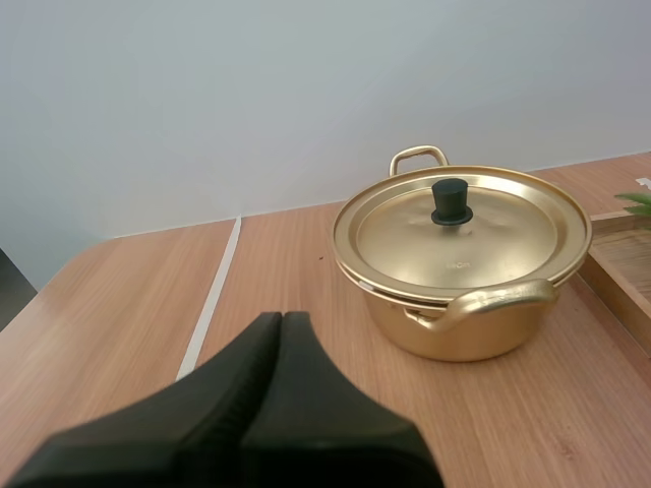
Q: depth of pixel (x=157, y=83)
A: The camera sees pixel (x=157, y=83) at a depth of 41.1 cm.
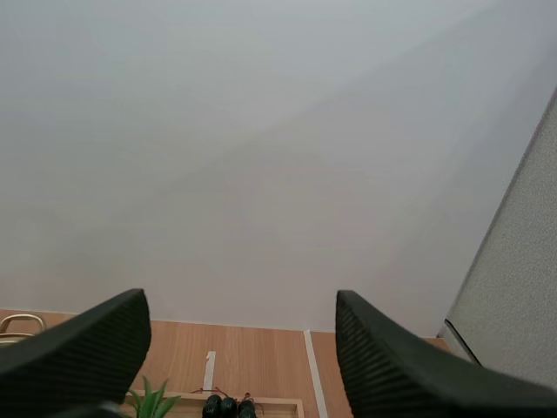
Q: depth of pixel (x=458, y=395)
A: The camera sees pixel (x=458, y=395) at a depth of 5.2 cm.
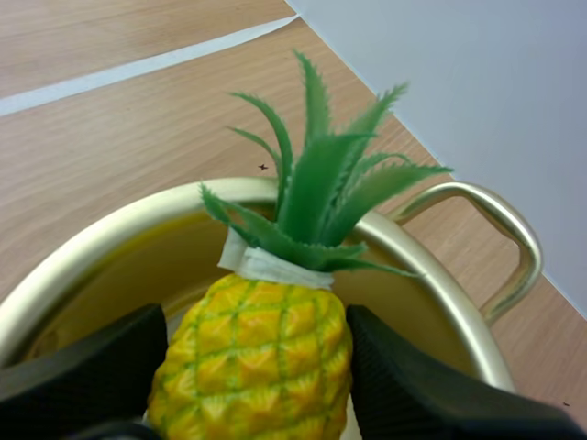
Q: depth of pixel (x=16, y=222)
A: The camera sees pixel (x=16, y=222) at a depth of 17.5 cm.
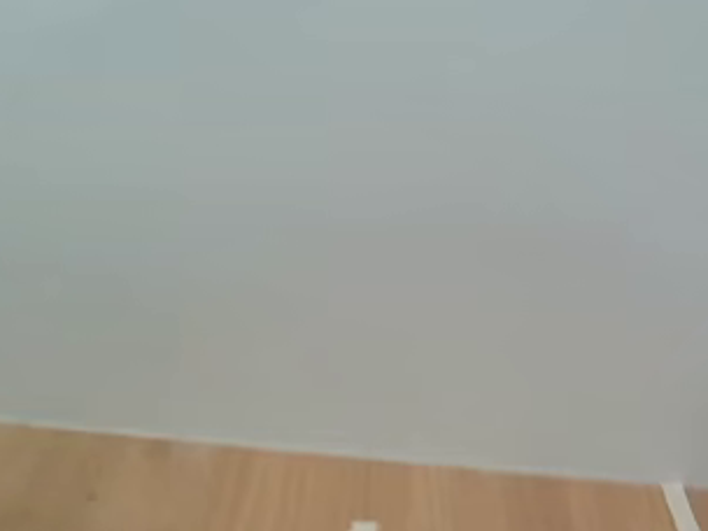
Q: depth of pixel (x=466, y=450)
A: The camera sees pixel (x=466, y=450) at a depth of 47.8 cm.
